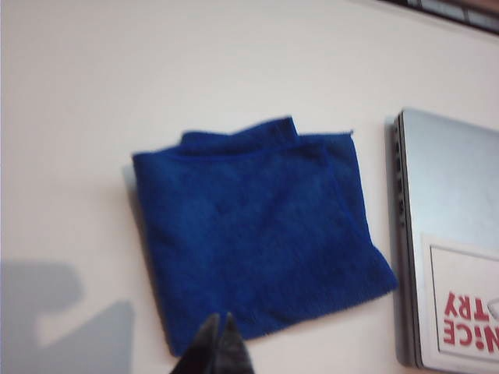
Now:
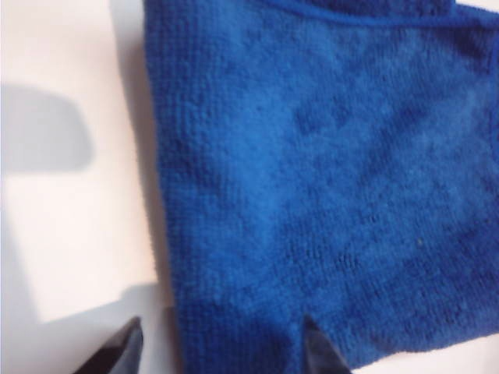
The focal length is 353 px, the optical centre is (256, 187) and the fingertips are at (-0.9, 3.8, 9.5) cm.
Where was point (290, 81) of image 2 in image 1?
[211, 191]
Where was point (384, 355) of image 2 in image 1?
[281, 323]
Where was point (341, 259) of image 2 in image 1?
[250, 273]
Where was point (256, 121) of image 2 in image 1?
[192, 212]
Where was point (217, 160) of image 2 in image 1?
[172, 232]
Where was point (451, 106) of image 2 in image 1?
[306, 186]
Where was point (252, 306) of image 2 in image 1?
[199, 300]
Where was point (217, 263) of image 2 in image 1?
[178, 280]
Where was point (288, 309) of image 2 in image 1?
[221, 301]
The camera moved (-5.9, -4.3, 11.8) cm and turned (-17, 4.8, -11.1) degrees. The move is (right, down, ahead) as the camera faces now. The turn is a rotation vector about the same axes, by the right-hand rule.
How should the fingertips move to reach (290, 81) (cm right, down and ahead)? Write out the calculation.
In image 1: (211, 191)
Lens distortion: small
Without the rotation = (211, 191) rotated by (17, -4.8, 11.1) degrees = (188, 71)
Shift in x = 188 − 290 = -102 px
Pixels from centre = 188 − 256 = -68 px
Depth = (focal length × move right − pixels from centre × move ahead) ÷ shift = (353 × (-5.9) − (-68) × 11.8) ÷ (-102) = (-2082.7 − (-802.4)) ÷ (-102) = -1280.3 ÷ (-102) = 12.6 cm
Right of the camera = (x − centre x) × depth ÷ focal length = (290 − 256) × 12.6 ÷ 353 = 1.2 cm
Down from the camera = (y − centre y) × depth ÷ focal length = (81 − 187) × 12.6 ÷ 353 = -3.8 cm
From the fingertips = (right, down, depth) − fingertips = (1.2, -3.8, 12.6) − (-0.9, 3.8, 9.5) = (2.1, -7.6, 3.1) cm
Between the fingers? no
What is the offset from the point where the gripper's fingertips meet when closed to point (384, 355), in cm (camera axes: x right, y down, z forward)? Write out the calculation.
In image 1: (281, 323)
Lens distortion: small
Without the rotation = (281, 323) rotated by (17, -4.8, 11.1) degrees = (236, 212)
Shift in x = 236 − 384 = -148 px
Pixels from centre = 236 − 256 = -20 px
Depth = (focal length × move right − pixels from centre × move ahead) ÷ shift = (353 × (-5.9) − (-20) × 11.8) ÷ (-148) = (-2082.7 − (-236)) ÷ (-148) = -1846.7 ÷ (-148) = 12.5 cm
Right of the camera = (x − centre x) × depth ÷ focal length = (384 − 256) × 12.5 ÷ 353 = 4.5 cm
Down from the camera = (y − centre y) × depth ÷ focal length = (355 − 187) × 12.5 ÷ 353 = 5.9 cm
From the fingertips = (right, down, depth) − fingertips = (4.5, 5.9, 12.5) − (-0.9, 3.8, 9.5) = (5.4, 2.1, 3.0) cm
Between the fingers? no
